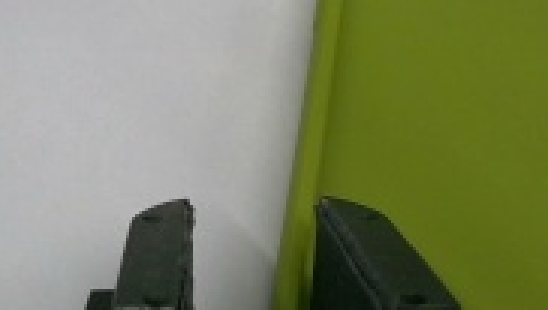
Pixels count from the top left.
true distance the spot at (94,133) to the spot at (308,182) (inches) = 1.9
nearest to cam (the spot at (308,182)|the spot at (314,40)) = spot at (308,182)
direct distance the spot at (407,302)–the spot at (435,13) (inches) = 4.4
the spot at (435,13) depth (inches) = 6.6
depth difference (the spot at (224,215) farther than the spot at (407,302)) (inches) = 2.3
